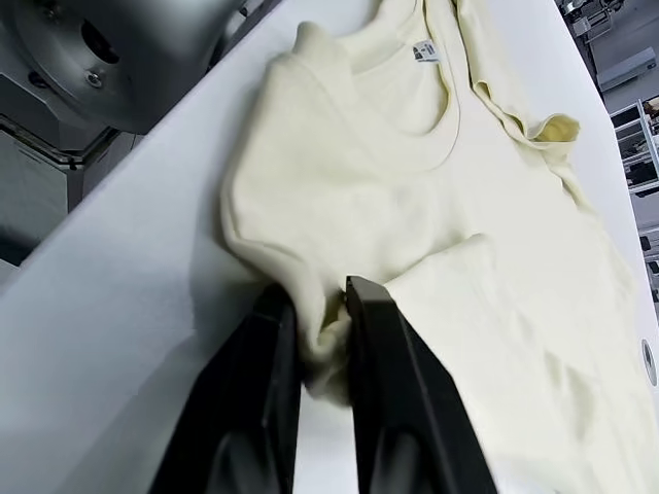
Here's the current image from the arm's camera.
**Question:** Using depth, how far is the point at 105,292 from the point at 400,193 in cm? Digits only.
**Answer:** 11.2

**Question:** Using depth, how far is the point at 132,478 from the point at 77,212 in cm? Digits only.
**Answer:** 6.2

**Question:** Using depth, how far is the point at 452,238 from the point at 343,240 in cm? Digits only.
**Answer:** 7.4

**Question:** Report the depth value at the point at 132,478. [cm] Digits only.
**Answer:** 6.9

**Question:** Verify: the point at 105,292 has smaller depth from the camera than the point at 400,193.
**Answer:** yep

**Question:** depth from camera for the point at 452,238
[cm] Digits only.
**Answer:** 15.7

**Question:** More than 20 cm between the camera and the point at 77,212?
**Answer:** nope

